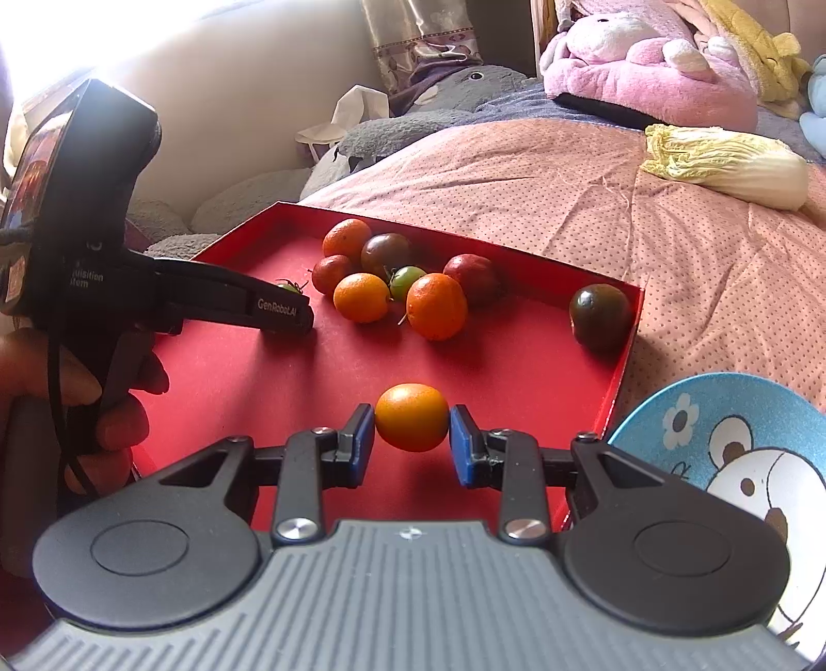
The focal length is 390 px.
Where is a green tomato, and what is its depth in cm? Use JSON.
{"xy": [397, 292], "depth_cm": 24.7}
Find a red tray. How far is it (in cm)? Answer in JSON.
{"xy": [517, 366], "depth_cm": 20.9}
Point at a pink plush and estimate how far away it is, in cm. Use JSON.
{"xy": [615, 59], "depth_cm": 43.0}
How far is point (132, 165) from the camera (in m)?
0.09
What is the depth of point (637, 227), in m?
0.28
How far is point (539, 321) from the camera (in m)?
0.23
